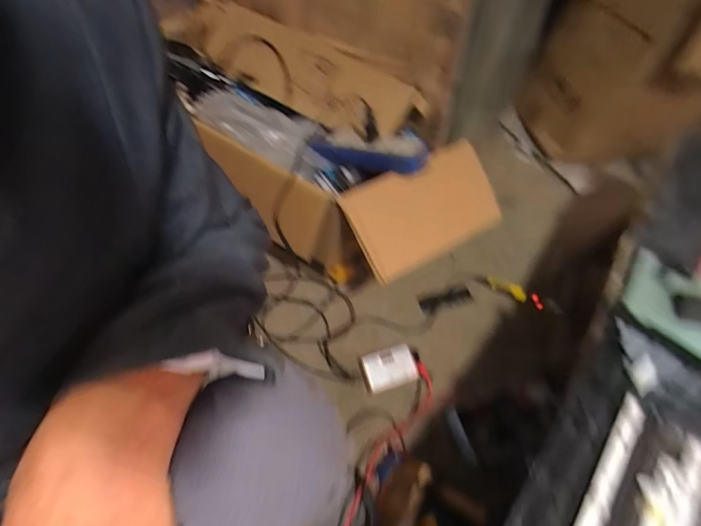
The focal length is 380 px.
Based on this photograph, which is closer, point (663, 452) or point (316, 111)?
point (663, 452)

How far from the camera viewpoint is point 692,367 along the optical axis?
17.06 inches

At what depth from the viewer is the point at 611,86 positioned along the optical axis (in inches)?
32.00

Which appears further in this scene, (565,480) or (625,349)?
(625,349)

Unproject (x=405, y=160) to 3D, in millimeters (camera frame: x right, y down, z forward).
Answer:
(79, -148, 545)

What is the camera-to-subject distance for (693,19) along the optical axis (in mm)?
623

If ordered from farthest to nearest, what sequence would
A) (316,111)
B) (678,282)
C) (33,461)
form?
(316,111), (678,282), (33,461)

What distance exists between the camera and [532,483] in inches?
13.77

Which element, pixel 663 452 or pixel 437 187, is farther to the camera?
pixel 437 187

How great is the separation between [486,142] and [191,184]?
0.99 meters

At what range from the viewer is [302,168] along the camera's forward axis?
23.16 inches

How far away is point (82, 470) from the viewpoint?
182 mm

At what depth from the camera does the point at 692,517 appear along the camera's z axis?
37.0cm

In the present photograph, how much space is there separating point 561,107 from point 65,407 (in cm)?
100.2

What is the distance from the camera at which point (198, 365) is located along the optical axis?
0.23 meters

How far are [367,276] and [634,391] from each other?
479 mm

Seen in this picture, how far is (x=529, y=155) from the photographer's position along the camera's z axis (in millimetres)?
1082

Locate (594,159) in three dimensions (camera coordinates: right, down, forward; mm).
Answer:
(653, -277, 1016)

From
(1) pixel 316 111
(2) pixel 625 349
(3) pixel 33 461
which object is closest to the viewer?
(3) pixel 33 461

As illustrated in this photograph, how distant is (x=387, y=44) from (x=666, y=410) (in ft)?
2.24

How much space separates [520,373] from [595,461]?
0.31 m

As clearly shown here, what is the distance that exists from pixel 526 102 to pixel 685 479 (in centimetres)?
75.3

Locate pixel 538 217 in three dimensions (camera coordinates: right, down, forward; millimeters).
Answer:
(451, -109, 906)
